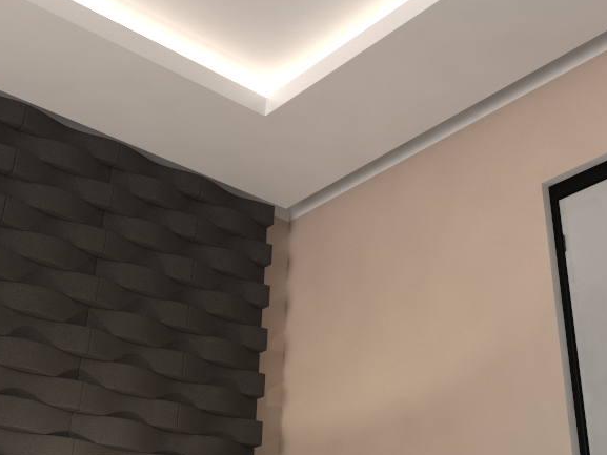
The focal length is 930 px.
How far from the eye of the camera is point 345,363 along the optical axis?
3.83m

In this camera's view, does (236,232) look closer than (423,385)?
No

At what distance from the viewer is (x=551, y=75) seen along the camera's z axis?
339 centimetres

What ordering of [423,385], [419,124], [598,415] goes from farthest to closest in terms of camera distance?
[419,124] → [423,385] → [598,415]

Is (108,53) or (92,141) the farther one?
(92,141)

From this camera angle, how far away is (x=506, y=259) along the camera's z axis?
329cm

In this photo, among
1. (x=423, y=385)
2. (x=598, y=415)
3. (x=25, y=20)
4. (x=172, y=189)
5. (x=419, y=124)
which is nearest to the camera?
(x=598, y=415)

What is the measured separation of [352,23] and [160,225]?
1156 mm

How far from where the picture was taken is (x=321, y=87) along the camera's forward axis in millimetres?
3486

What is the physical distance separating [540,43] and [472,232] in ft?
2.48

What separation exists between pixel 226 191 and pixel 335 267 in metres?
0.60

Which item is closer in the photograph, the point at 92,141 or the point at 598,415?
the point at 598,415

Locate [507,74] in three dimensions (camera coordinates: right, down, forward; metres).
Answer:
(0.76, -0.57, 3.36)

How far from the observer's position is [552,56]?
10.7 feet

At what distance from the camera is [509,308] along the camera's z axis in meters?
3.21

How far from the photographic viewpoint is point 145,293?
12.3 feet

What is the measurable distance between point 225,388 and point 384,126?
1.23 meters

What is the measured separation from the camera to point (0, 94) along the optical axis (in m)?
3.69

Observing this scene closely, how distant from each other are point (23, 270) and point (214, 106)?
2.99ft

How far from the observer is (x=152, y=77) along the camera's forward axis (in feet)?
11.4

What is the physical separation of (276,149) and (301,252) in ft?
2.04

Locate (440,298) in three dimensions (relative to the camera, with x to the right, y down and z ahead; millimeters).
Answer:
(519, 272, 3502)

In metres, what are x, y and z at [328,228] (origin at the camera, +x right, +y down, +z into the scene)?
(0.12, 0.00, 4.21)
